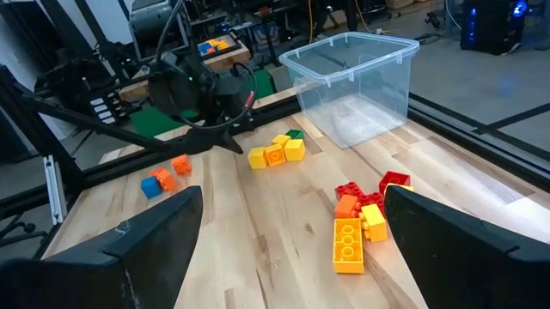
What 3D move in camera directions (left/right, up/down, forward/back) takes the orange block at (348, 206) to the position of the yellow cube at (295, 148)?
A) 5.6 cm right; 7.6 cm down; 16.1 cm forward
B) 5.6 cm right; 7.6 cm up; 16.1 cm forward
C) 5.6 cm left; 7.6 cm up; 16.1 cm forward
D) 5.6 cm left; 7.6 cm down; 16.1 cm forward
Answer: C) 5.6 cm left; 7.6 cm up; 16.1 cm forward
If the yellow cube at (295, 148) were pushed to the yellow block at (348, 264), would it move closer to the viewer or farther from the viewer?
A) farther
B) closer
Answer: B) closer
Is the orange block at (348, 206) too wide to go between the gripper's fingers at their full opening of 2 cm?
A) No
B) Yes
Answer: B) Yes
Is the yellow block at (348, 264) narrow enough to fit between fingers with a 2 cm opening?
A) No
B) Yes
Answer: A) No
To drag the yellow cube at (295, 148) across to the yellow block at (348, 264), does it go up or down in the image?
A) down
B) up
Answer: A) down
